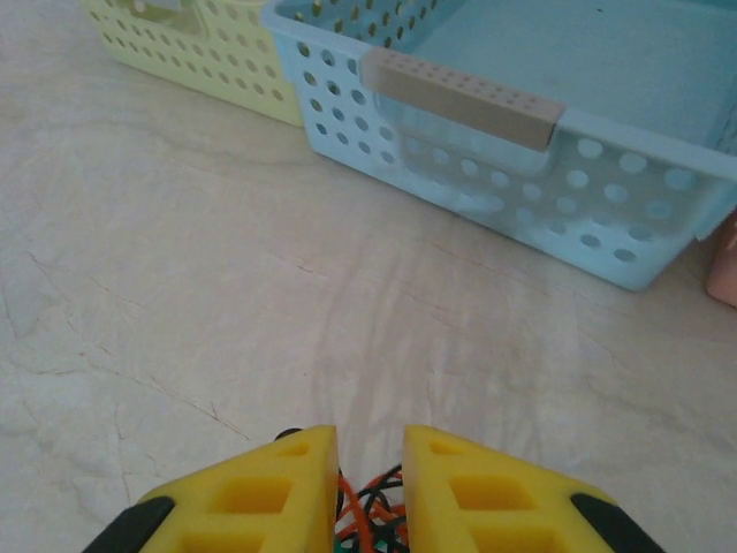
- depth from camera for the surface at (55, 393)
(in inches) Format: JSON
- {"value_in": 7.8}
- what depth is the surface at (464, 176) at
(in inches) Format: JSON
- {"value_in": 8.1}
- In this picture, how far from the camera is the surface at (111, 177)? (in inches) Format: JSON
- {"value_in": 10.8}
